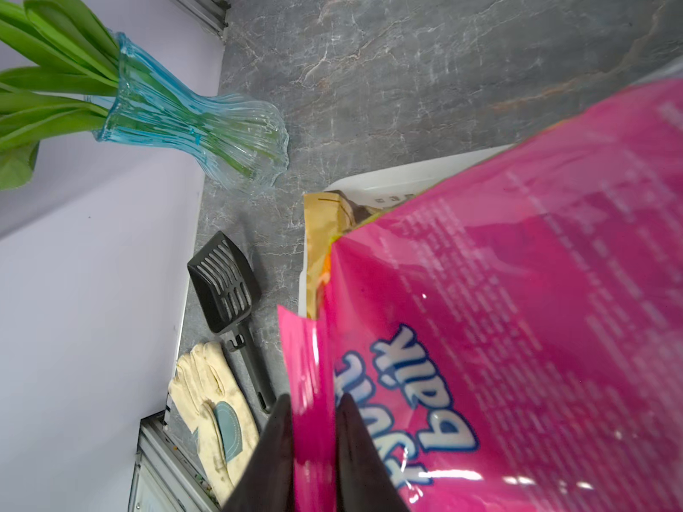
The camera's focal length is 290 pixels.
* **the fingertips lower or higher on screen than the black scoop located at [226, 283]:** Lower
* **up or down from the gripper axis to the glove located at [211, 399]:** Down
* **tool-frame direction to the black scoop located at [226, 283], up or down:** Down
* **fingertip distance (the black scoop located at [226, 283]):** 331 mm
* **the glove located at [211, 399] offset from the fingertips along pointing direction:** 220 mm
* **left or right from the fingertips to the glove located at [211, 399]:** Left
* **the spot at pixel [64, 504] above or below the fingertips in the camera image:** Below
